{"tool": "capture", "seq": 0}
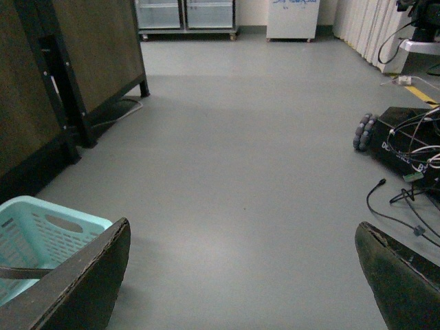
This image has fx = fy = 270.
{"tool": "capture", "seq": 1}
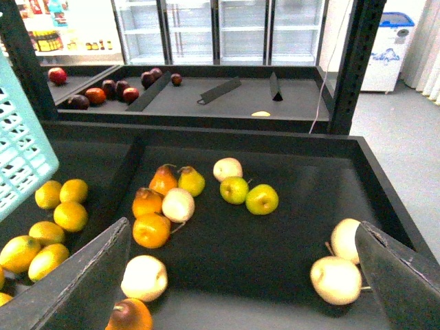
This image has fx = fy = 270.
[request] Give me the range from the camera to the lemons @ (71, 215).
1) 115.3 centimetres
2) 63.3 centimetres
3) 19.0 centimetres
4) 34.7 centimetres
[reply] 2
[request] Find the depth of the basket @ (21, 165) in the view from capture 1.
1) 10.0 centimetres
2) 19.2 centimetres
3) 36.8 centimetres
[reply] 3
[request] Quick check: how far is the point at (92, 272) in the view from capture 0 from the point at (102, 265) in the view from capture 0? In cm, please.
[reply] 0.5 centimetres
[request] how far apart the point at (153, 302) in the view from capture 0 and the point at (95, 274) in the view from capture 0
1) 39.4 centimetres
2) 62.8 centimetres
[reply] 2
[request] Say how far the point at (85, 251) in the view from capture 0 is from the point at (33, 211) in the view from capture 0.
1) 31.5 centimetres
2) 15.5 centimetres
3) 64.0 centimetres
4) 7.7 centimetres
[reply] 3
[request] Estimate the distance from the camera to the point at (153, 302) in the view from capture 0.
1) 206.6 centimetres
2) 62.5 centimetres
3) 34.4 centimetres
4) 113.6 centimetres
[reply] 2
